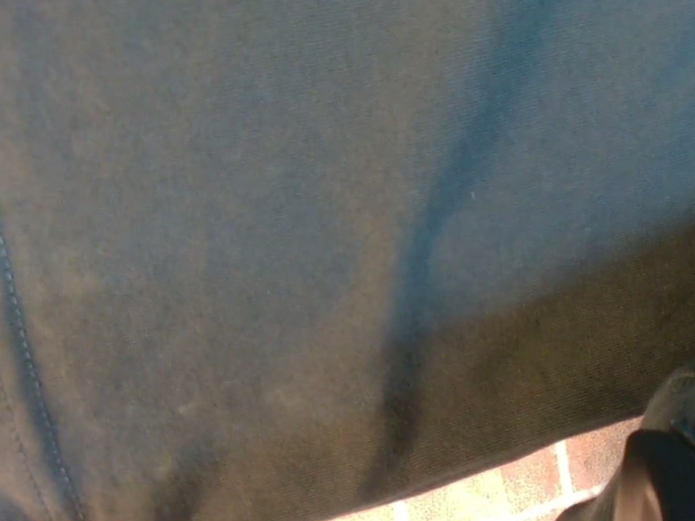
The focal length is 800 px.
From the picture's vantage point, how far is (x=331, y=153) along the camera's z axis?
182mm

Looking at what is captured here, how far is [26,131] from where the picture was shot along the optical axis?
0.171 meters

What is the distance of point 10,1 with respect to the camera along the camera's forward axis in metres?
0.166

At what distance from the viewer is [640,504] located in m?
0.106

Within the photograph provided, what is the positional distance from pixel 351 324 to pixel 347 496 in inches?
1.67

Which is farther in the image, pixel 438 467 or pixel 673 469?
pixel 438 467

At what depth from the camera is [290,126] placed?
18.0 cm

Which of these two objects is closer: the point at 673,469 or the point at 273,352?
the point at 673,469

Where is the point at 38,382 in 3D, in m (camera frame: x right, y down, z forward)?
(-0.067, 0.027, 0.179)

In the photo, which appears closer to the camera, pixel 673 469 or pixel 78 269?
pixel 673 469

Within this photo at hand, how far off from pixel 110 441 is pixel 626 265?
0.430 feet

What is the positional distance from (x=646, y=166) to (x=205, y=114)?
0.107m

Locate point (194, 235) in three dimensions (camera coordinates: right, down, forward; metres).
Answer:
(-0.034, -0.005, 0.180)

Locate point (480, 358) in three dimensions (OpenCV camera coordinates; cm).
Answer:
(3.3, 2.4, 19.7)

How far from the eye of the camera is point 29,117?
0.170m

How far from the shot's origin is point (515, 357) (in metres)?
0.199

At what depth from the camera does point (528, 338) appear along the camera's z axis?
0.200 metres

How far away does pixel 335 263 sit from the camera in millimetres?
188

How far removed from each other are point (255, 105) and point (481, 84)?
52 mm

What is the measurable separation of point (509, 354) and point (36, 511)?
115 mm

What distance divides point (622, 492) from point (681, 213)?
10.4 cm
